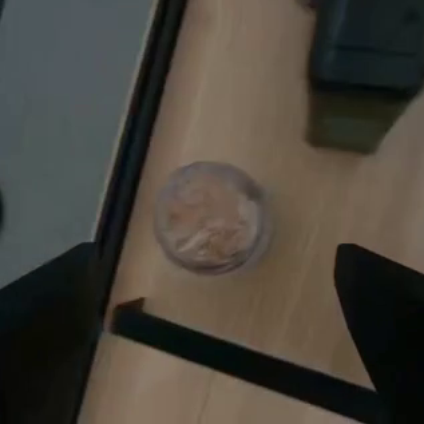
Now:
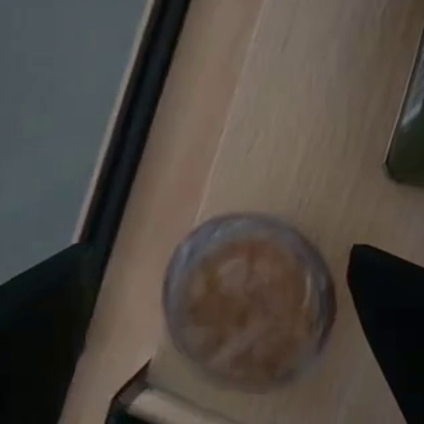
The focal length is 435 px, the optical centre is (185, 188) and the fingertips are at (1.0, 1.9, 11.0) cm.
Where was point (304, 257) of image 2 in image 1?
[244, 185]
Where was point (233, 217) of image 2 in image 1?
[196, 165]
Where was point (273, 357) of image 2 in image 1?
[222, 241]
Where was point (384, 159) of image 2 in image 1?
[305, 134]
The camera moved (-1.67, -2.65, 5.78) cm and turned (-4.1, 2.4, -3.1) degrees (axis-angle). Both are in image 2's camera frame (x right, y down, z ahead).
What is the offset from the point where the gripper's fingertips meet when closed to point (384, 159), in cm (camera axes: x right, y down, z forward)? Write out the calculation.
Same point in image 1: (305, 134)
Lens distortion: small
With the camera's turn undone = (305, 134) rotated by (4.1, -2.4, 3.1) degrees = (290, 109)
Shift in x = 290 − 384 = -94 px
Pixels from centre = 290 − 185 = 105 px
Depth = (focal length × move right − pixels from centre × move ahead) ÷ shift = (435 × (-1.67) − 105 × 5.78) ÷ (-94) = (-726.45 − 606.9) ÷ (-94) = -1333.35 ÷ (-94) = 14.2 cm
Right of the camera = (x − centre x) × depth ÷ focal length = (384 − 185) × 14.2 ÷ 435 = 6.5 cm
Down from the camera = (y − centre y) × depth ÷ focal length = (159 − 188) × 14.2 ÷ 435 = -0.9 cm
From the fingertips = (right, down, depth) − fingertips = (6.5, -0.9, 14.2) − (1.0, 1.9, 11.0) = (5.5, -2.8, 3.2) cm
Between the fingers? no
